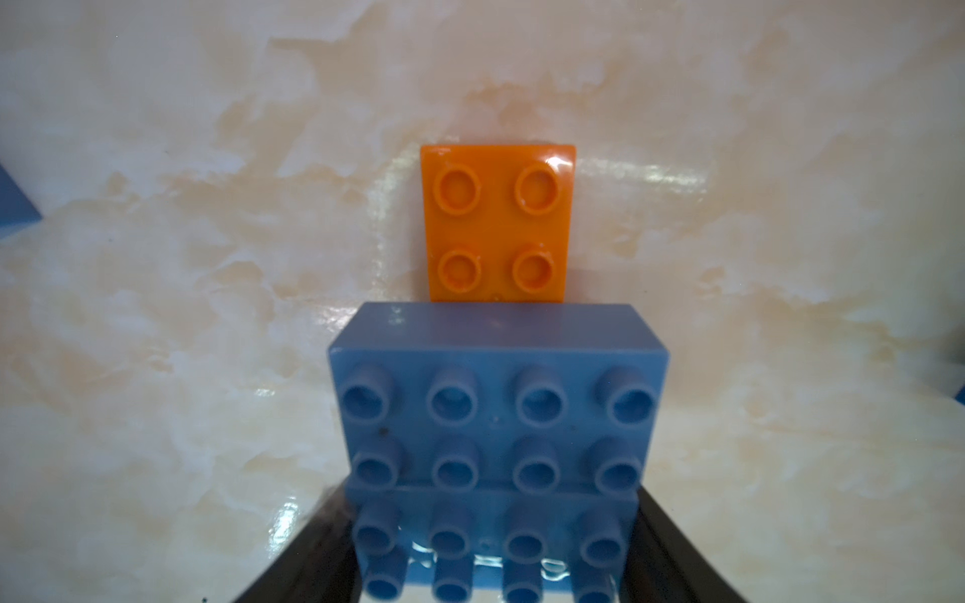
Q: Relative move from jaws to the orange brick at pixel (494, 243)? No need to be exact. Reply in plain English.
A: The end effector reaches the orange brick at pixel (494, 243) with its fingertips after moving 0 centimeters right, 6 centimeters up and 1 centimeter forward.
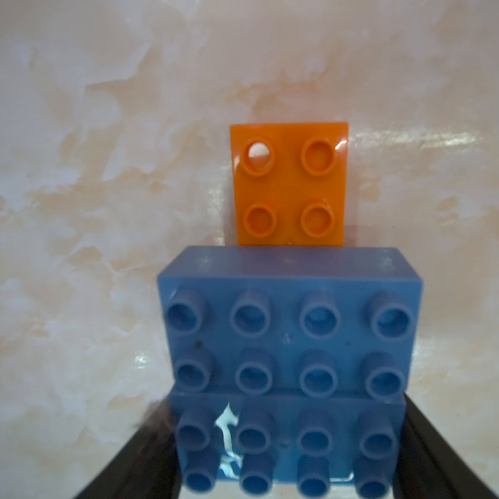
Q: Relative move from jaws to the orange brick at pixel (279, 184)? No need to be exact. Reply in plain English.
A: The end effector reaches the orange brick at pixel (279, 184) with its fingertips after moving 0 centimeters left, 7 centimeters up and 1 centimeter forward.
